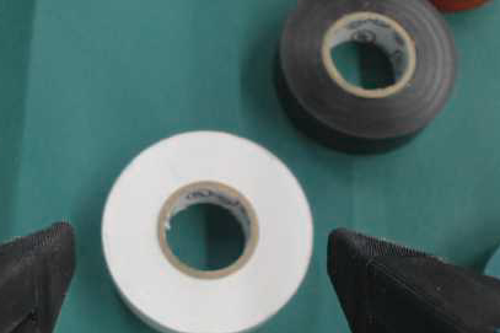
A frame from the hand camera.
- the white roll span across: 7.6 centimetres
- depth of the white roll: 28.4 centimetres
